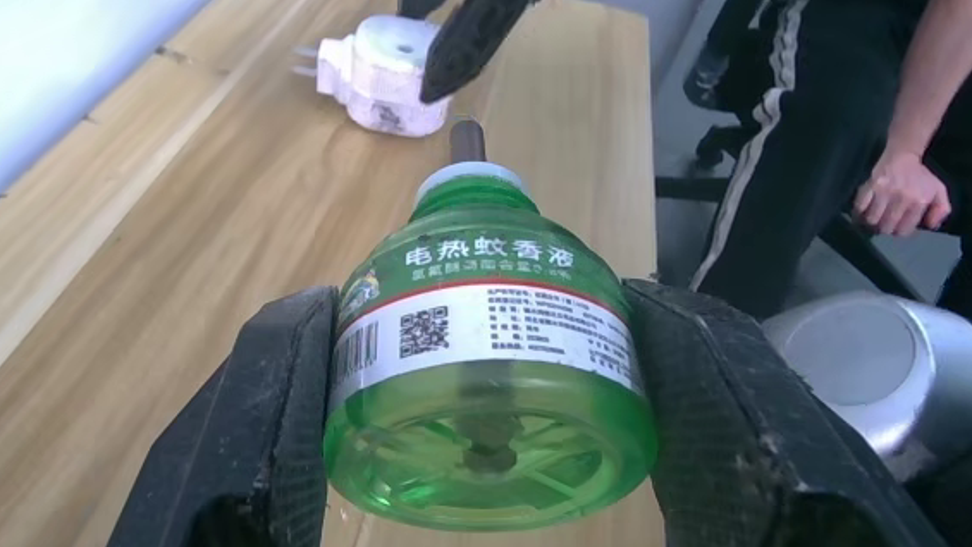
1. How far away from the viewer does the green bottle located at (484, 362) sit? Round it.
Approximately 7 centimeters.
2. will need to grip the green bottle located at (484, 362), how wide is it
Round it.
Roughly 4 centimeters.
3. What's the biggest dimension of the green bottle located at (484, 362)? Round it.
I'd say 6 centimeters.
